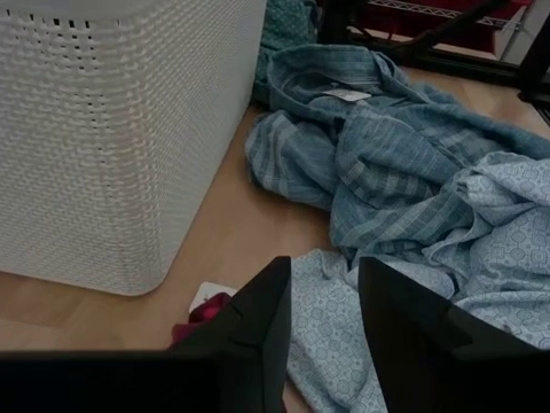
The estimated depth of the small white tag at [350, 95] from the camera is 15.6 inches.
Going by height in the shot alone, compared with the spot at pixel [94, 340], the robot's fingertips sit higher.
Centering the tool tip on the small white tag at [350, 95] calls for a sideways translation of 2.0 inches right.
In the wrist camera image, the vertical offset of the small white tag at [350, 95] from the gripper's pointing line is 1.4 inches up.
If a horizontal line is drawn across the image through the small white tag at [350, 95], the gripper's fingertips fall below it.
